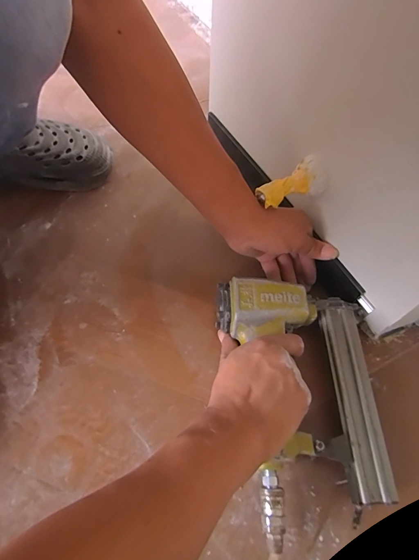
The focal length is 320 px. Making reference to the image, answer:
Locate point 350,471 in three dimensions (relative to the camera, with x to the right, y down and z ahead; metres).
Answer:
(0.138, 0.187, 0.316)

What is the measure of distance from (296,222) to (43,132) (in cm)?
41.5

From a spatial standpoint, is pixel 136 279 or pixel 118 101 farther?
pixel 136 279

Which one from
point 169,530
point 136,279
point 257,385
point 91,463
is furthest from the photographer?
point 136,279

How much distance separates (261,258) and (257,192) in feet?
0.34

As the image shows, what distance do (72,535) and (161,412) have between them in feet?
0.69

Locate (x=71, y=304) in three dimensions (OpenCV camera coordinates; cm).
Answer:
(-18.4, 3.3, 43.1)

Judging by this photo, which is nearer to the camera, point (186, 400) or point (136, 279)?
point (186, 400)

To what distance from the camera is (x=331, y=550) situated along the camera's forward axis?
30.7cm

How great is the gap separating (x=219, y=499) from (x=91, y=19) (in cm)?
38.1

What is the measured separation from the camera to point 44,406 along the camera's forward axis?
0.37m

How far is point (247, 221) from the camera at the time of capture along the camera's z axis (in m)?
0.36

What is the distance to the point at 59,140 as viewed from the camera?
50.6 centimetres

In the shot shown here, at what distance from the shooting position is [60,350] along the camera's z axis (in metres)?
0.40

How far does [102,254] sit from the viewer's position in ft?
1.56

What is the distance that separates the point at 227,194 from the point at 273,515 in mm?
316

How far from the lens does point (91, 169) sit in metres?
0.51

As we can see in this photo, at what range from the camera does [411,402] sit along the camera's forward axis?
14.76 inches

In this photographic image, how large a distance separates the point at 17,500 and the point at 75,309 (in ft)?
0.69

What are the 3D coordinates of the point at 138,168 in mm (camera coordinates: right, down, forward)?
(-125, -195, 565)

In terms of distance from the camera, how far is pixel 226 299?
1.238 feet

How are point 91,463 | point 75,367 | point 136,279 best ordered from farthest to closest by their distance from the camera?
point 136,279 > point 75,367 > point 91,463

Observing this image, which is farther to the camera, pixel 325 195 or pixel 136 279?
pixel 136 279
